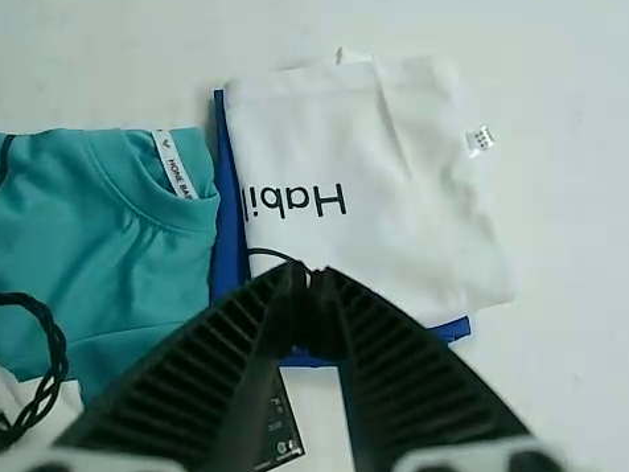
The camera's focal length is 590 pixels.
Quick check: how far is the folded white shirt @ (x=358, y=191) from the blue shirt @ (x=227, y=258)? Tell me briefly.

approx 82 mm

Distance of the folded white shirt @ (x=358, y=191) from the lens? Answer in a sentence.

It's 339 mm away.

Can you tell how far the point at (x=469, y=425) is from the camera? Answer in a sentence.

The point at (x=469, y=425) sits about 87 mm away.

